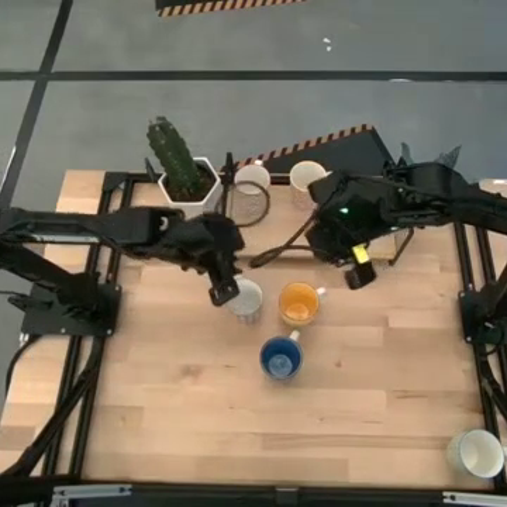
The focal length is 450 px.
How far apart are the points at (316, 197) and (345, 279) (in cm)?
13.6
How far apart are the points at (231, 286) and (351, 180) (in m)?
0.32
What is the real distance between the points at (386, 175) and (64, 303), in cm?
68.4
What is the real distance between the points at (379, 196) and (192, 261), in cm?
34.8
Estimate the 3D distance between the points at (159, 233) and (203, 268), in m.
0.13
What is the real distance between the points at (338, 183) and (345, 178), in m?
0.01
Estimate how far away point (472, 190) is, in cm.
59.2
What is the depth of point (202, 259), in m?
0.78
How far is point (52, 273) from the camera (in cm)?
83.4
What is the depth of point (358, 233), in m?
0.66
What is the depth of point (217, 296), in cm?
79.3
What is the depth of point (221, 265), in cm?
82.0
